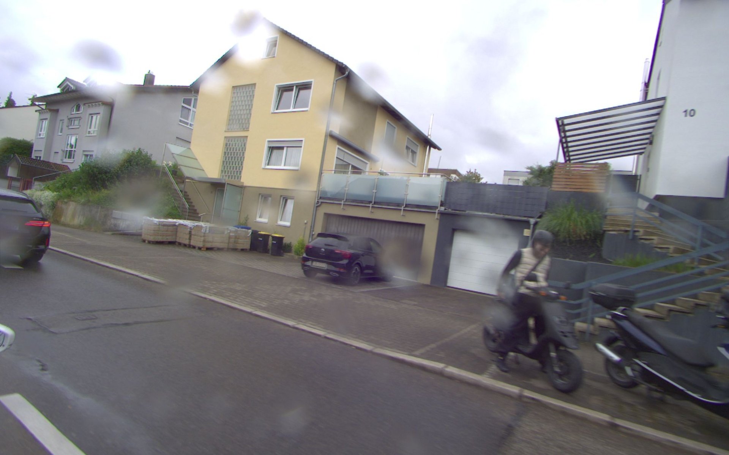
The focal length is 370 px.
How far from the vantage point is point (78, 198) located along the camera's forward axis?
63.9 feet

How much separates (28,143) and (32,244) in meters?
37.9

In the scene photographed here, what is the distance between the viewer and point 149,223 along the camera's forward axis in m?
15.2

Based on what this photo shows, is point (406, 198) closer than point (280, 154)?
Yes

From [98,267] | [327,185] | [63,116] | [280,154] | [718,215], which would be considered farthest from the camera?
[63,116]

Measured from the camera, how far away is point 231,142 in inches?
819

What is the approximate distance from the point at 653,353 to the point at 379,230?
39.0ft

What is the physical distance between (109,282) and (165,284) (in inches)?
39.5

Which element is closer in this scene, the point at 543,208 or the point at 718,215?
the point at 718,215

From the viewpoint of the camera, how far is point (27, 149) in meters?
34.6

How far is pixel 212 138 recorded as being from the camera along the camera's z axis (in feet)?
70.3

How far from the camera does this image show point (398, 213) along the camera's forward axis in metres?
15.0

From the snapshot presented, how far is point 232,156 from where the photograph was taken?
2043 centimetres

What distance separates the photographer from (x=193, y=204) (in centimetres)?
2180

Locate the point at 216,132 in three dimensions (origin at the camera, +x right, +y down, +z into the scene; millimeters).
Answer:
(-8515, -5756, 21304)

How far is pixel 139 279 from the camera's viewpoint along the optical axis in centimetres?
812

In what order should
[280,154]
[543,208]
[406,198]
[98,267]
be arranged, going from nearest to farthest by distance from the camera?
[98,267]
[543,208]
[406,198]
[280,154]

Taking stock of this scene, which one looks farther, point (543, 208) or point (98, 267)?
point (543, 208)

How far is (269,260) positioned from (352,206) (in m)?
4.08

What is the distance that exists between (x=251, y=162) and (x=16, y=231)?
1287 cm

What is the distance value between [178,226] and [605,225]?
50.4 feet

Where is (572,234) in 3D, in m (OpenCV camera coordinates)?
(5.82, -0.09, 10.57)

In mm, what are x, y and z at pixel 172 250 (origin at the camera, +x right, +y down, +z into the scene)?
(-7363, 468, 14241)
